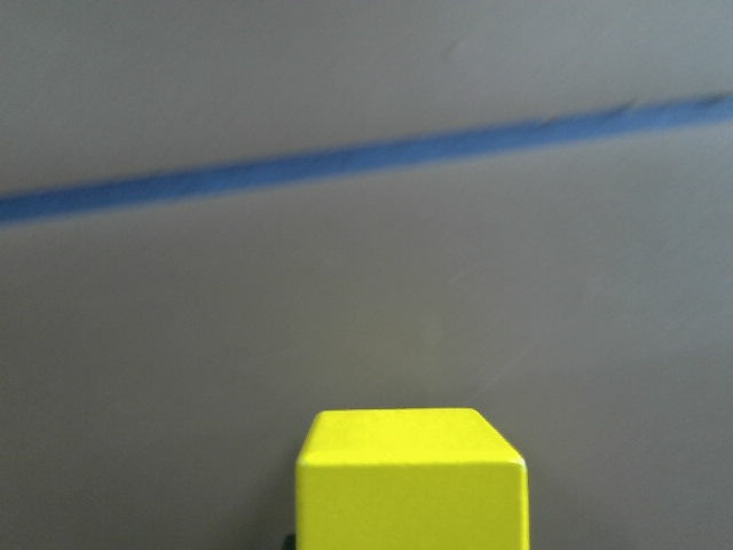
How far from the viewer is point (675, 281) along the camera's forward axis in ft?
0.604

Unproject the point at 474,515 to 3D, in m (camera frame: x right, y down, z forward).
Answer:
(0.023, 0.051, 0.114)

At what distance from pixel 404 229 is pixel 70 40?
0.131 m

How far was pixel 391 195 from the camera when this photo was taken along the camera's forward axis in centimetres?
18.2

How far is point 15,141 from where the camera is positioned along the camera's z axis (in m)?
0.178

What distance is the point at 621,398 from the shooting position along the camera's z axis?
181 mm

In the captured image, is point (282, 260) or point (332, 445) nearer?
point (332, 445)

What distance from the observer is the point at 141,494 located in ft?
0.561

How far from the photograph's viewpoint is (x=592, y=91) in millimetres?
188

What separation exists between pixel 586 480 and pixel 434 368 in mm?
63

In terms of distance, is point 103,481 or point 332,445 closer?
point 332,445

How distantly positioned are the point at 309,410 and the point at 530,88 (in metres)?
0.134

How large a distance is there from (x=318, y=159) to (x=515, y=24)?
85mm

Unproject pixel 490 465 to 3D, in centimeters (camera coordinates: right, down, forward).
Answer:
(2.7, 4.1, 11.6)

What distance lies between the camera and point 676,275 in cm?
18.4

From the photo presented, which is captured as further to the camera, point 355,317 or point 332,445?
point 355,317

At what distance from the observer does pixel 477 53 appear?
0.613 feet

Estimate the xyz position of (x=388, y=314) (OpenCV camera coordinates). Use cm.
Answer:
(0.7, 1.2, 17.9)

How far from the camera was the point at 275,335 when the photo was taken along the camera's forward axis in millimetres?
177

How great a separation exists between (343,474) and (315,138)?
0.113m
